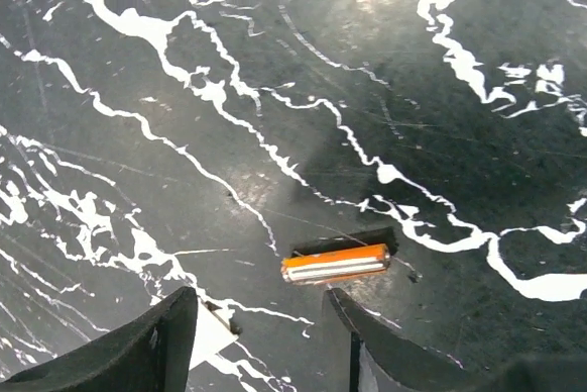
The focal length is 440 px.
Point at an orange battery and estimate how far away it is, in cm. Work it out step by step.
Location: (360, 262)
Edge pixels: (283, 274), (389, 257)
Size in the image = √((389 - 283)² + (274 - 257)²) = 107 px
True size ≈ 4.3 cm
Depth = focal length × true size / size in the image = 440 × 4.3 / 107 = 17.7 cm
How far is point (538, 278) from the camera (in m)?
0.151
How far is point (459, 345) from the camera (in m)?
0.176
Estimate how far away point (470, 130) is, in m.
0.135
